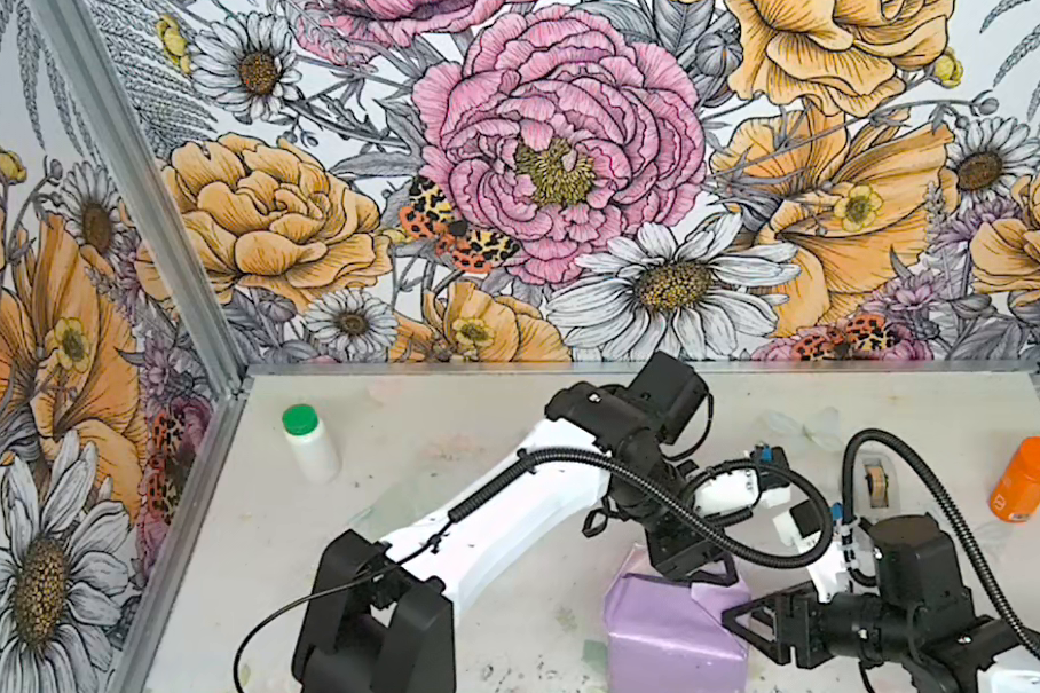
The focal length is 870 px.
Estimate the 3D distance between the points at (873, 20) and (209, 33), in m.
0.70
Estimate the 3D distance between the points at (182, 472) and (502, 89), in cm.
65.5
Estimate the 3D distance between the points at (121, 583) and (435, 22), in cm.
73.1
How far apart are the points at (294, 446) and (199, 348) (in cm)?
27.8
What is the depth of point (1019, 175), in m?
1.06
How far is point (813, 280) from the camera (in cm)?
117.5
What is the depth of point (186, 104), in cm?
98.4
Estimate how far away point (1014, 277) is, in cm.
118.0
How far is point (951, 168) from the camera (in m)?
1.06
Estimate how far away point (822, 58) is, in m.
0.95
